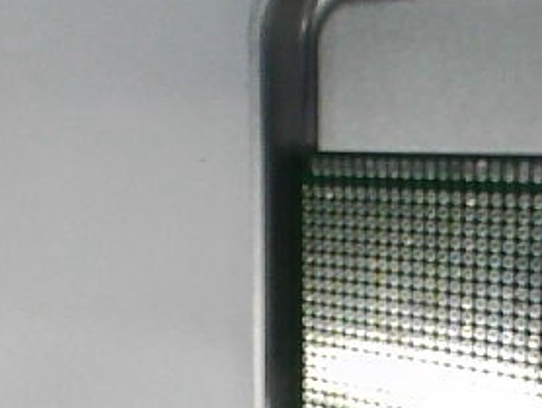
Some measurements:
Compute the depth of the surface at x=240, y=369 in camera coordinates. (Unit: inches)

8.0 inches

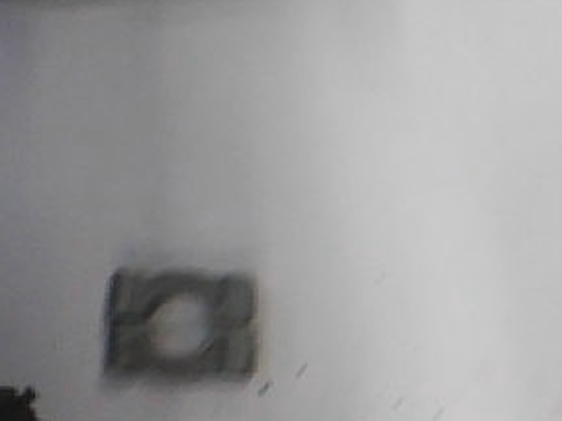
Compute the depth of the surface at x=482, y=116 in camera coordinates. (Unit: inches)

14.5 inches

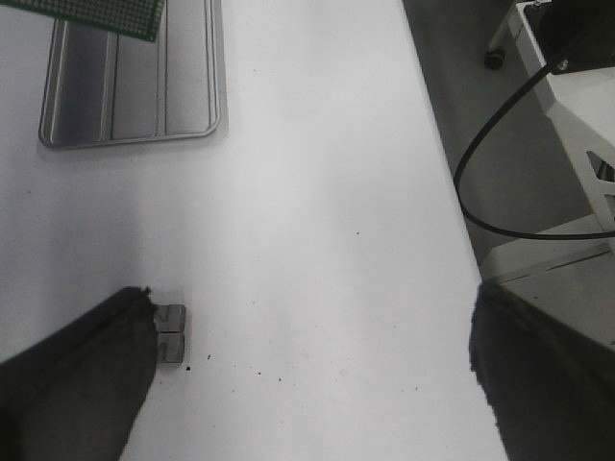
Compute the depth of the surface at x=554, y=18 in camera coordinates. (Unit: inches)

15.6 inches

